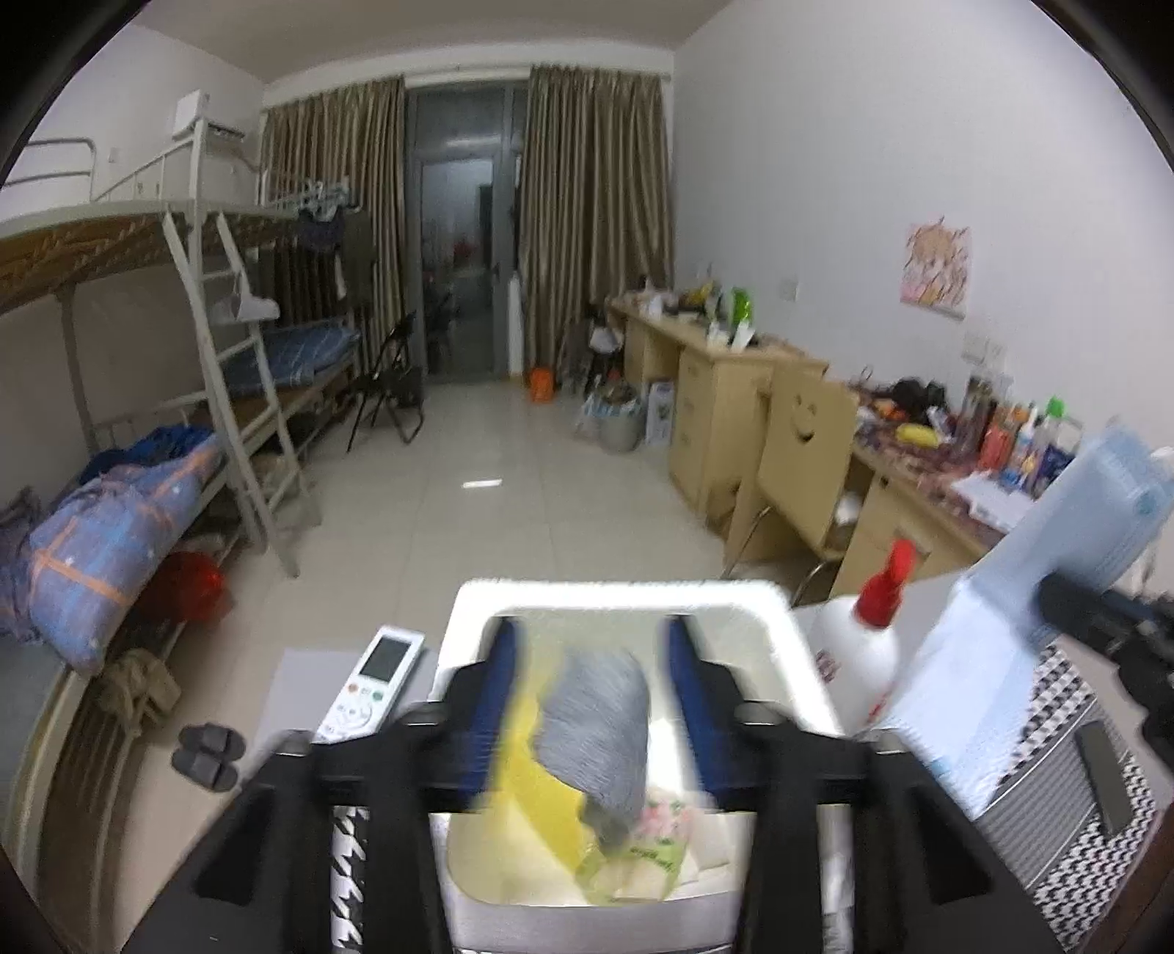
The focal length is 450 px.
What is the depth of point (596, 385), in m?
2.69
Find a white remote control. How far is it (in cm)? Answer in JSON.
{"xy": [365, 700], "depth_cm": 31.0}
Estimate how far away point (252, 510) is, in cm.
152.3
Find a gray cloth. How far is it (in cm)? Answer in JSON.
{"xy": [596, 740], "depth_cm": 10.9}
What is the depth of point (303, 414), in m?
2.43
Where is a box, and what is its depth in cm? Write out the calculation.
Location: (662, 392)
Opposite edges: (658, 446), (661, 381)
Size in pixels = √((661 - 658)² + (446 - 381)²) = 65 px
Physical size ≈ 37.5 cm
Distance from the camera = focal length × physical size / size in pixels = 450 × 37.5 / 65 = 259.6 cm
